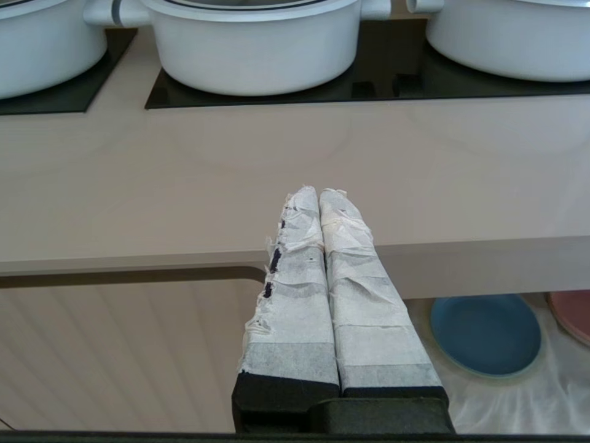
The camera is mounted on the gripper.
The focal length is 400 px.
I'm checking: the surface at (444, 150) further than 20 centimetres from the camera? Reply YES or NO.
YES

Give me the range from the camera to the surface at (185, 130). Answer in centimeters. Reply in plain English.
Estimated at 50.8 centimetres.

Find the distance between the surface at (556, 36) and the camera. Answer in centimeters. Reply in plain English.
The camera is 54.8 centimetres from the surface at (556, 36).

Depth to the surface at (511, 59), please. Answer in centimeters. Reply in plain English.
It's roughly 58.5 centimetres from the lens.

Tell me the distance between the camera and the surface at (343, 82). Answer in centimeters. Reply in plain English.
Around 60.8 centimetres.

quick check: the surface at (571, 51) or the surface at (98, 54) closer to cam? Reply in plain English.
The surface at (571, 51) is the nearer one.

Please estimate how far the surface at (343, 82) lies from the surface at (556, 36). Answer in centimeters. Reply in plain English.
Estimated: 28.8 centimetres.

